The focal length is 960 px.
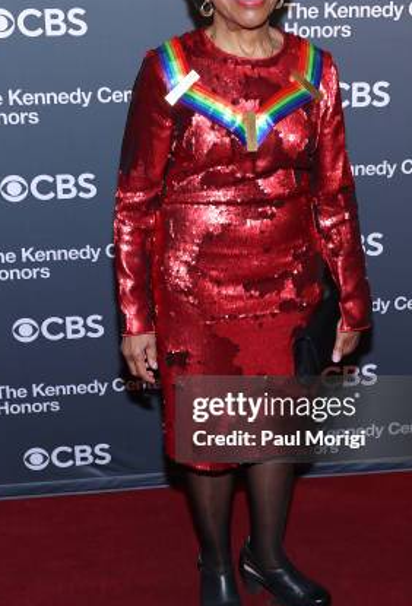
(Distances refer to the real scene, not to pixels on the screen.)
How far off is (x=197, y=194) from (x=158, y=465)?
4.60ft

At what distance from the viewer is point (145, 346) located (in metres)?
2.37

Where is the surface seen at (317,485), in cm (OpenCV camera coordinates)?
(39, 63, 334)

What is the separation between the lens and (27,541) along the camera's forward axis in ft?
9.91

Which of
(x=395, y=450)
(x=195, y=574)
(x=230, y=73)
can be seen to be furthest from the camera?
(x=395, y=450)

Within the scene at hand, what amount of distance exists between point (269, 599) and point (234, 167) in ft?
4.02

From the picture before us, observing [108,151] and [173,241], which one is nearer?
[173,241]

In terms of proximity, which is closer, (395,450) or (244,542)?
(244,542)

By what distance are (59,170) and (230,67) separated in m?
1.00

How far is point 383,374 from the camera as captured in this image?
339cm

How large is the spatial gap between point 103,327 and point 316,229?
41.1 inches

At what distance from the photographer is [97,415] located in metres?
3.31

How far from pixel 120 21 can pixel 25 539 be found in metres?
1.63

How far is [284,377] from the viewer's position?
2387mm

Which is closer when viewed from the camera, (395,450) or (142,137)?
(142,137)

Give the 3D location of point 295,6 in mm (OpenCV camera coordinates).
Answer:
(280, -927, 2964)

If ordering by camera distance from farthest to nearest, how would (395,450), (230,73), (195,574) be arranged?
(395,450) → (195,574) → (230,73)

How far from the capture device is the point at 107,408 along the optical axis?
10.9 ft

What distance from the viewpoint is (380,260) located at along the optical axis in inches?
128

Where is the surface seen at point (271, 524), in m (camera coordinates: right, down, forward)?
(0.17, 0.59, 2.58)

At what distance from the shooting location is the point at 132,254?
91.1 inches

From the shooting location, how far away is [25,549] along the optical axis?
2.96 meters

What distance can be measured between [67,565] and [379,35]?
6.18 ft
